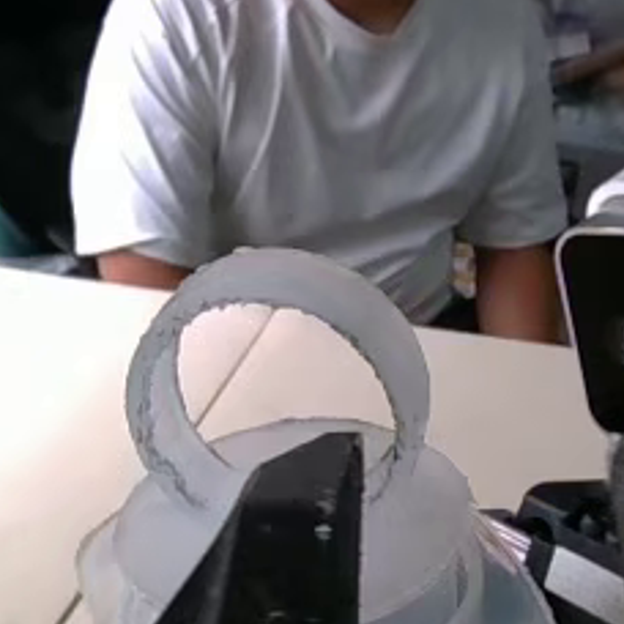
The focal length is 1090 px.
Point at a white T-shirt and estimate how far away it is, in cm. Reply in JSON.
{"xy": [329, 88], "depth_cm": 97.2}
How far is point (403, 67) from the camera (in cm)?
99.3
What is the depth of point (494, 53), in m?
1.03
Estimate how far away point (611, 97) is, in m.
1.50
